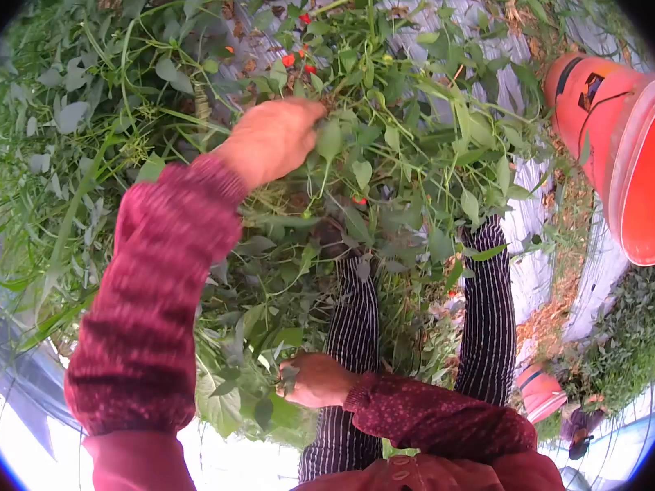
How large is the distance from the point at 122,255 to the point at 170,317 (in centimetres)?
5.7

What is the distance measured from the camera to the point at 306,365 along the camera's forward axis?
309 millimetres

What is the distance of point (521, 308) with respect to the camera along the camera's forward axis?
2.234ft

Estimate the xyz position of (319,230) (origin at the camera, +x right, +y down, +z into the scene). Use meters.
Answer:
(-0.019, -0.038, 0.644)

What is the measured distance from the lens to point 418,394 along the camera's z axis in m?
0.231

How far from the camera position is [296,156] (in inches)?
8.79

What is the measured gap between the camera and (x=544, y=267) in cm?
58.8

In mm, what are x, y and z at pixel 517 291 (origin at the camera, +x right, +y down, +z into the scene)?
(602, 143, 622)

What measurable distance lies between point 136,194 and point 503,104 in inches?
21.56

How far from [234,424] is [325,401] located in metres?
0.281

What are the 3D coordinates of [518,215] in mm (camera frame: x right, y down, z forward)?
(462, -74, 477)

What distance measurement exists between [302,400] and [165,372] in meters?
0.206

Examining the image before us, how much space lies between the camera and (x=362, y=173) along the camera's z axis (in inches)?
13.41

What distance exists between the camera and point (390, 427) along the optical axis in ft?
0.725

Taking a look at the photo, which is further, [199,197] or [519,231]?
[519,231]

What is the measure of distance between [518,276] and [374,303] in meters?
0.467

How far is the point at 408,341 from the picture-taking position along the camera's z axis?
1.683ft

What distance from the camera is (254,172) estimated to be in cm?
19.5

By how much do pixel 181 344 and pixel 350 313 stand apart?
42.3 cm
